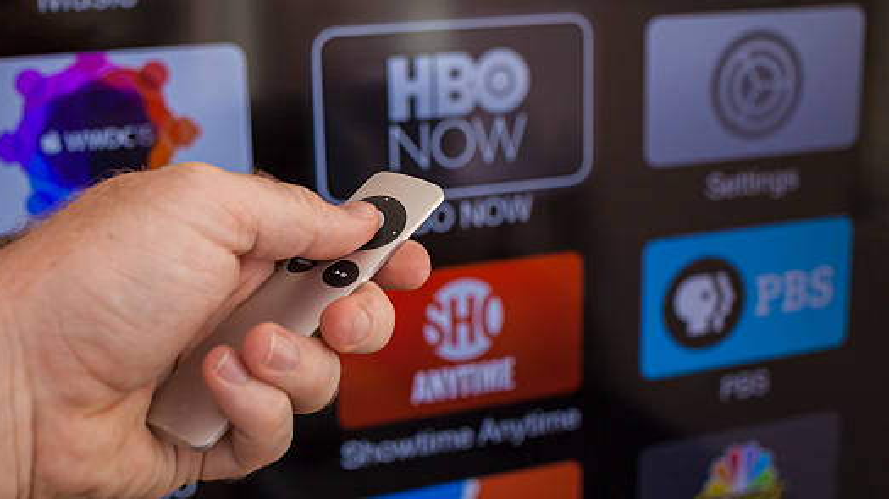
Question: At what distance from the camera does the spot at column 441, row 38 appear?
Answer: 54.7 cm

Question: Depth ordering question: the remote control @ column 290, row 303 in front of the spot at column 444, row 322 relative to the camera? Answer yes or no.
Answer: yes

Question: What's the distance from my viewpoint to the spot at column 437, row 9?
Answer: 54.5 cm

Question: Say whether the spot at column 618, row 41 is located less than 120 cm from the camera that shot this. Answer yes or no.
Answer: yes

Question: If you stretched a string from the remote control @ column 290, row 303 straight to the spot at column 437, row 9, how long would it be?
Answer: 14.5 cm

